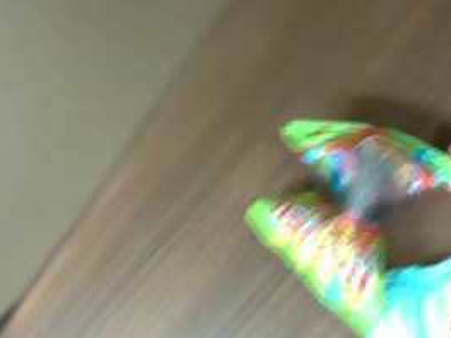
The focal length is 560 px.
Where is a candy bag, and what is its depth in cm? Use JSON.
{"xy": [327, 243], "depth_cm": 45.0}
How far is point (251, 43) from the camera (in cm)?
61.7
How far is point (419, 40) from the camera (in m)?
0.514
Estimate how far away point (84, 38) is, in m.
0.541
